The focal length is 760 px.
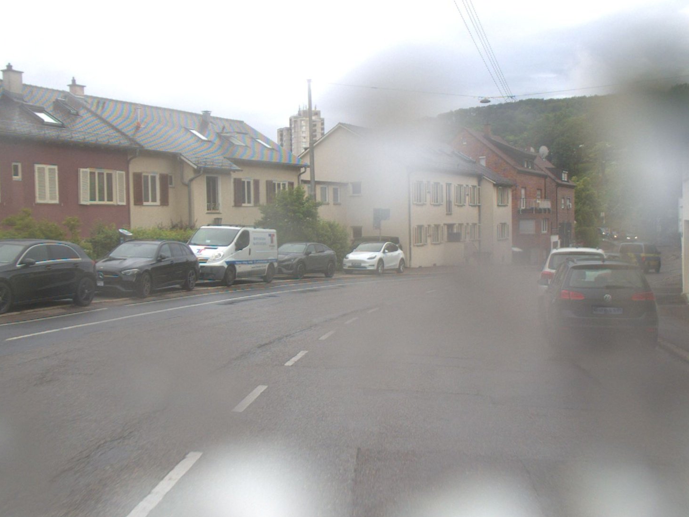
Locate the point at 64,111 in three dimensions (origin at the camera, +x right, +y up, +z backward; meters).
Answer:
(-12.74, 6.37, -34.45)

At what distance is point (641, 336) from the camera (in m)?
13.1

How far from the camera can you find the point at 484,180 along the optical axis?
61711 millimetres

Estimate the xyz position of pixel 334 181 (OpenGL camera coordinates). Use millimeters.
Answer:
(-689, 5086, -52777)

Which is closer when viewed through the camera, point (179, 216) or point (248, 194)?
point (179, 216)

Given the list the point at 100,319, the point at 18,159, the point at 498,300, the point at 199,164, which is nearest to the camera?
the point at 100,319

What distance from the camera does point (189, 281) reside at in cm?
2275

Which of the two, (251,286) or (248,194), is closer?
(251,286)

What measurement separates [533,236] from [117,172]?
46450 mm

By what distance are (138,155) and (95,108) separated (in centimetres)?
468

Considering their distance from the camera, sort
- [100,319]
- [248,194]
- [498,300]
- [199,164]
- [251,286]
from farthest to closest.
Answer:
[248,194] → [199,164] → [251,286] → [498,300] → [100,319]

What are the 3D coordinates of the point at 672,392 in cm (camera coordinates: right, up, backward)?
(379, -148, -896)

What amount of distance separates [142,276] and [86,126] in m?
16.5

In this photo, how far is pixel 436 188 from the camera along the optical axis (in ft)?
179

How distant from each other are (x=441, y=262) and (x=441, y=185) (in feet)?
17.2

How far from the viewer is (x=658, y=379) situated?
971 centimetres

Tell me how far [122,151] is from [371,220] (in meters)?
21.4

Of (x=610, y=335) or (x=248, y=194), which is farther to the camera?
(x=248, y=194)

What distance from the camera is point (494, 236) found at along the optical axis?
203ft

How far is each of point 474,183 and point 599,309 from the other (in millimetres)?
49778

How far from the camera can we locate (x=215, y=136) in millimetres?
43063

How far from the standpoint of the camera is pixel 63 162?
102ft

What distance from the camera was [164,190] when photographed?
3661cm
